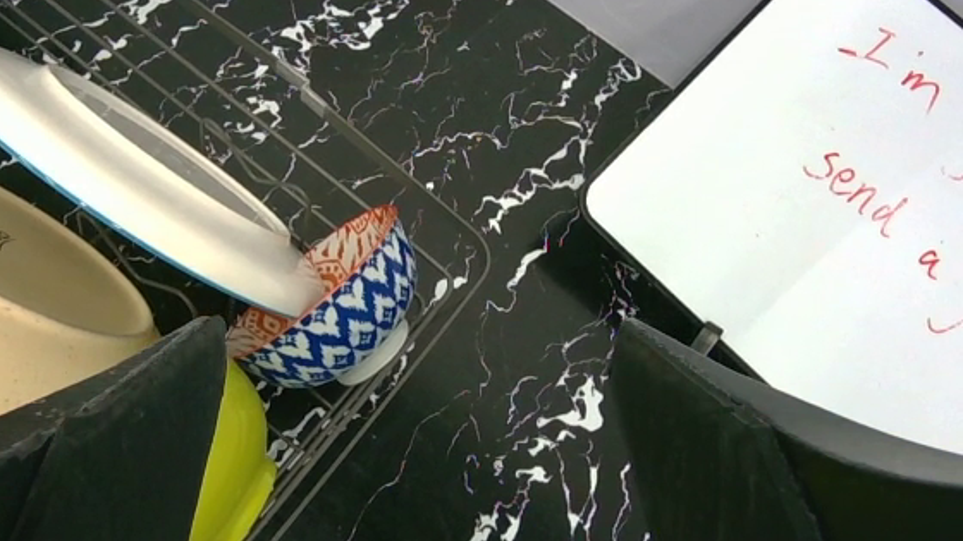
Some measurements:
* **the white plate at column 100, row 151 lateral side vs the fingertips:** left
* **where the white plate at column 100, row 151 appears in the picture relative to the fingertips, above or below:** above
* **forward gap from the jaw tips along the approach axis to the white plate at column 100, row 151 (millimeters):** 105
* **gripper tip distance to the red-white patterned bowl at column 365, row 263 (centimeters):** 15.7
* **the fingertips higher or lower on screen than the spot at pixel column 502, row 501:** higher
